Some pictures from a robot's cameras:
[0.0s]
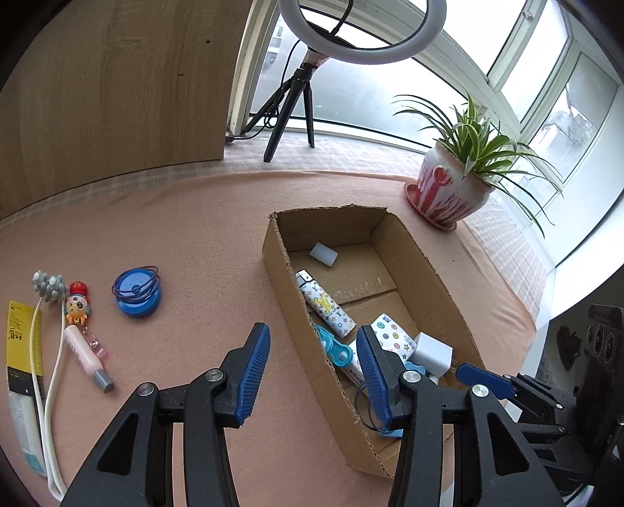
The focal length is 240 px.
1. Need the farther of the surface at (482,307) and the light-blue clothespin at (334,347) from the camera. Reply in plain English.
Farther: the surface at (482,307)
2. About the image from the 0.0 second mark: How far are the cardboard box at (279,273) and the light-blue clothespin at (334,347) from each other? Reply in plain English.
The distance is about 0.083 m.
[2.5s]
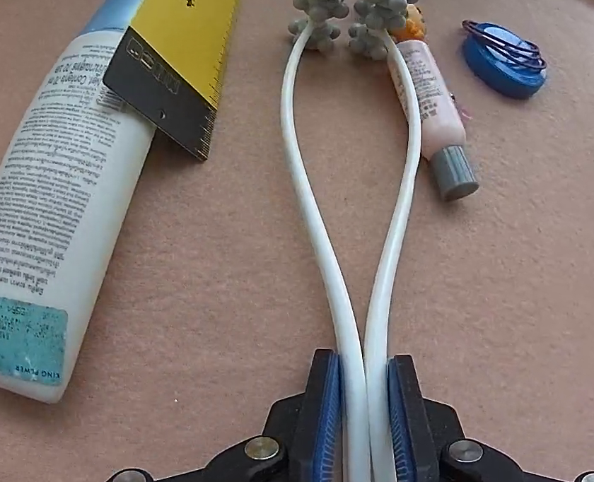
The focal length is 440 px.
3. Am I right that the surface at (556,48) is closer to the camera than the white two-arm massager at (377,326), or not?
no
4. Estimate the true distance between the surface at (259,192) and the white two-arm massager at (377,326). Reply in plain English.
Straight line: 0.059 m.
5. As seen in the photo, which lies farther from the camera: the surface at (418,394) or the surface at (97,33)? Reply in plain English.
I'd go with the surface at (97,33).
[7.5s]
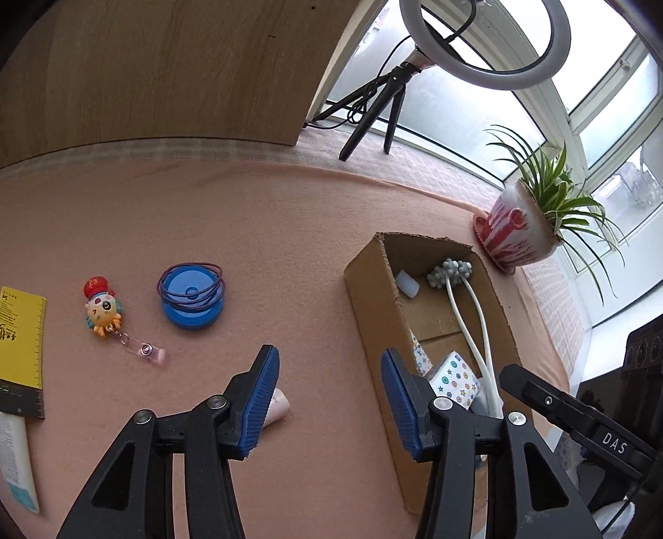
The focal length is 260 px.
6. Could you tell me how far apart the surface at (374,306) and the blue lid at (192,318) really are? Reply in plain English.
I'd say 0.140 m.
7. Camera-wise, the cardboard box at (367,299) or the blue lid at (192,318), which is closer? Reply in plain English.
The blue lid is the nearer one.
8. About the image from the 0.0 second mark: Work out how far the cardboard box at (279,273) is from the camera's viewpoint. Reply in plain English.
I'd estimate 0.217 m.
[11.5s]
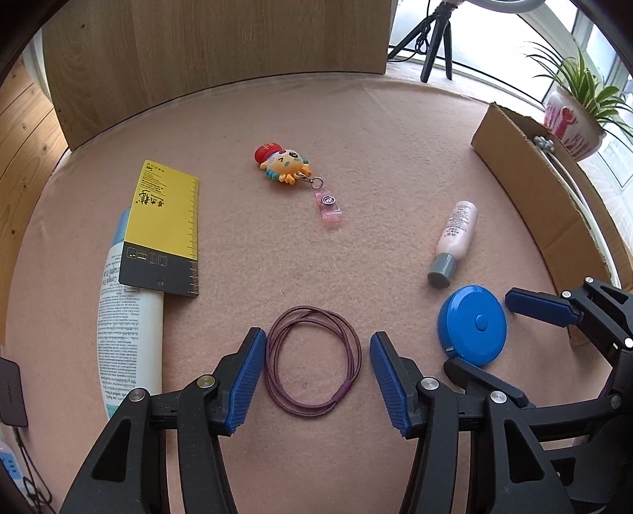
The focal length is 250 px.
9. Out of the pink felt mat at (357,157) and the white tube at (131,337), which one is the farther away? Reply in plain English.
The pink felt mat is deeper.
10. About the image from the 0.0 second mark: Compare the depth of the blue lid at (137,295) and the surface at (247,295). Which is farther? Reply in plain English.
the surface at (247,295)
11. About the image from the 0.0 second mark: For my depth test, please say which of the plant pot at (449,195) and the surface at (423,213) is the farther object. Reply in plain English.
The surface at (423,213) is further.
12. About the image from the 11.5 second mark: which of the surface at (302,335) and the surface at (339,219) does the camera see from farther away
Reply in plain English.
The surface at (339,219).
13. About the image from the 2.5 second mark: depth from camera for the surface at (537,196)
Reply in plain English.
Somewhere near 0.172 m.
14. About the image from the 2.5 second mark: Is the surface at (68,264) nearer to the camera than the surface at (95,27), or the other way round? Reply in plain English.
Going with the surface at (68,264).
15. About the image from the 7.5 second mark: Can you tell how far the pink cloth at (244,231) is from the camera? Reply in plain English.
0.236 m, roughly.
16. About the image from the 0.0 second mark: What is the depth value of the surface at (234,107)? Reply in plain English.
Close to 0.377 m.
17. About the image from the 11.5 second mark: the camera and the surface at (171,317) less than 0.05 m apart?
no
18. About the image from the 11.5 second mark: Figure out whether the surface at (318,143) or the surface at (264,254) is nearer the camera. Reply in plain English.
Looks like the surface at (264,254).
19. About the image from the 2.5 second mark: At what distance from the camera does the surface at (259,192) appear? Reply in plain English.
Approximately 0.145 m.
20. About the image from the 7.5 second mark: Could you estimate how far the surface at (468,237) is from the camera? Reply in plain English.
The surface at (468,237) sits about 0.440 m away.
